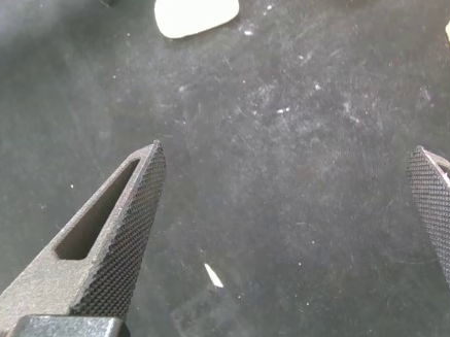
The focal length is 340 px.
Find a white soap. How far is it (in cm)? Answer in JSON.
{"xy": [196, 7], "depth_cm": 33.9}
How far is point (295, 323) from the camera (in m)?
0.234
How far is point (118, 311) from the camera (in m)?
0.096
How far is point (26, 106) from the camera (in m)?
0.371
